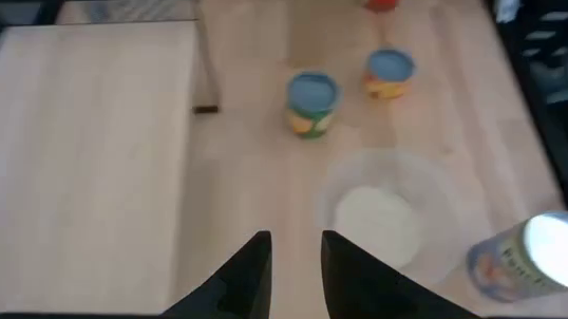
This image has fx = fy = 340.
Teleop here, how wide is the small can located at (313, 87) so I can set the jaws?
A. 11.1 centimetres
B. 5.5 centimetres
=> B
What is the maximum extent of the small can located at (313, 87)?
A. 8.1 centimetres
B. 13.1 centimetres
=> A
